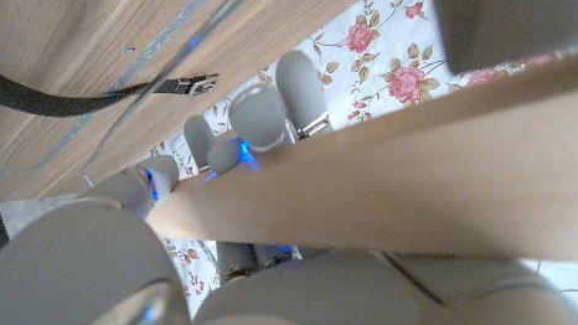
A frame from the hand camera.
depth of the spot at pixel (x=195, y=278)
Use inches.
About 30.2 in.
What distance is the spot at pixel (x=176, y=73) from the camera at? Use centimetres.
About 49.5 cm.
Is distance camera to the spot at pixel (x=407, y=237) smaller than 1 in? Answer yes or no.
No.
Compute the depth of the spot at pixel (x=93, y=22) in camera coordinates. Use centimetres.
About 32.0 cm.
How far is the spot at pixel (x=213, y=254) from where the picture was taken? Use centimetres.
About 73.7 cm.
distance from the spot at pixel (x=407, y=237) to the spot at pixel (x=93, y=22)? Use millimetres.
About 403 mm.
